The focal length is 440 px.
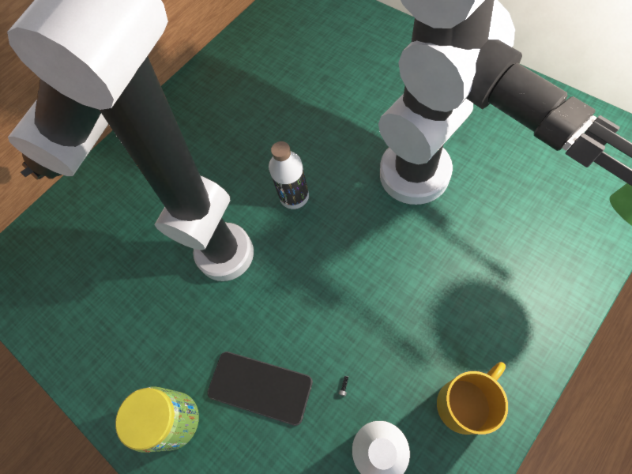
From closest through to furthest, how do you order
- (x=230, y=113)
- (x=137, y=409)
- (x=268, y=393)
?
(x=137, y=409) → (x=268, y=393) → (x=230, y=113)

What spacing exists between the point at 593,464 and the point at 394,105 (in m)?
1.334

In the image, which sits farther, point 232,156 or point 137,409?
point 232,156

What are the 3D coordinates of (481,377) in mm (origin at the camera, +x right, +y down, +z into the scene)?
(231, 196, 621)

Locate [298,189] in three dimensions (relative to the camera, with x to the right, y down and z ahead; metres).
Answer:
(-0.032, -0.083, 0.790)

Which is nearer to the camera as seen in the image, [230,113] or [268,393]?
[268,393]

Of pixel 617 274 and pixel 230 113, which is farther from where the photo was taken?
pixel 230 113

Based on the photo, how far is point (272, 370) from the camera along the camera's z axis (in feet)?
2.358

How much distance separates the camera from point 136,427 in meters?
0.608

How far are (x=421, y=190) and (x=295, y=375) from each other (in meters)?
0.385

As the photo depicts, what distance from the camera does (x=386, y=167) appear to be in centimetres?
82.1

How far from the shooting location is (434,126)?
2.107 ft

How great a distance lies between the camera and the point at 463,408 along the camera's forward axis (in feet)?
2.205

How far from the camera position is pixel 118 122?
1.332 ft

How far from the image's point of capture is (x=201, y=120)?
956mm

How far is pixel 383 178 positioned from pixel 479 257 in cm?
21.7

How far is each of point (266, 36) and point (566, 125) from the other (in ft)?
2.500

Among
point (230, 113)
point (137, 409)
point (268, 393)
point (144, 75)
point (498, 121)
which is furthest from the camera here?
point (230, 113)

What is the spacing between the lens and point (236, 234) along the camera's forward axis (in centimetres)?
79.6

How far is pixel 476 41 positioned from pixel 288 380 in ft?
1.790

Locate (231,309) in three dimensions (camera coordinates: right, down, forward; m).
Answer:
(-0.147, 0.126, 0.777)

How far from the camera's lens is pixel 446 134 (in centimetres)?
66.6

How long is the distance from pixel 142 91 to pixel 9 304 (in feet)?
2.155
